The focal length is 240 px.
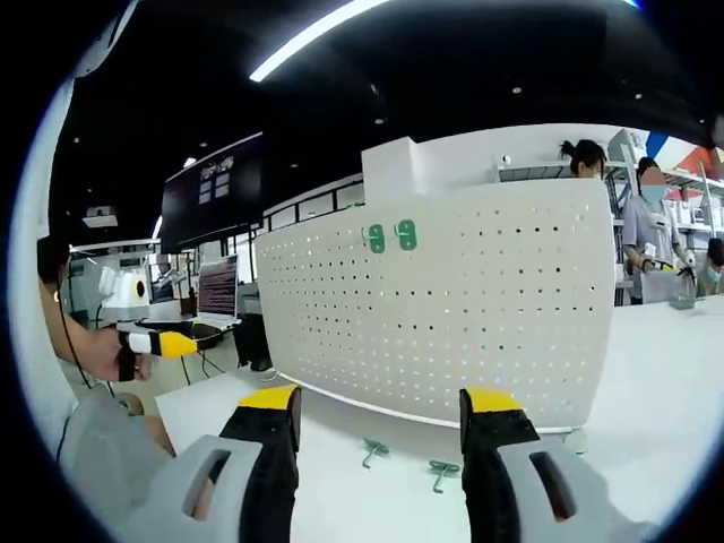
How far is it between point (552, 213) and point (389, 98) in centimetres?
260.8

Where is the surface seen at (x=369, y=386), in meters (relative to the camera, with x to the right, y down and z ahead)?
(-0.012, 0.201, 0.412)

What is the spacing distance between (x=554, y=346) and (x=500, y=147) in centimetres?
285.6

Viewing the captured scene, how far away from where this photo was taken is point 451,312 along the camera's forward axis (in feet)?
1.048

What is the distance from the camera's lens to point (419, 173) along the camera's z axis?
9.008 ft

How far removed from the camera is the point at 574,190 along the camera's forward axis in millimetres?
211

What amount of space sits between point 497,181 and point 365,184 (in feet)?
5.774

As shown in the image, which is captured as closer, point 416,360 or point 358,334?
point 416,360

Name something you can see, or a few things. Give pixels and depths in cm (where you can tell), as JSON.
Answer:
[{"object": "upright white pegboard", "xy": [453, 317], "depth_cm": 31.9}, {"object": "white tabletop", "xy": [679, 373]}]

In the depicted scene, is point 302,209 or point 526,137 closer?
point 526,137

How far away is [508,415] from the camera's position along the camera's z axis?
7.0 cm

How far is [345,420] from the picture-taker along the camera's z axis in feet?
1.256

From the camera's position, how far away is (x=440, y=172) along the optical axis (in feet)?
8.907

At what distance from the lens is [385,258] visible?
364 millimetres

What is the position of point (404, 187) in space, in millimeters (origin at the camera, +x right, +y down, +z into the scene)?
(345, -1095, 2740)

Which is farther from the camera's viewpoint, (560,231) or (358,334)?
(358,334)

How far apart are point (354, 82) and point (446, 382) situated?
2583 millimetres

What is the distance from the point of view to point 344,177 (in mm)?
3873
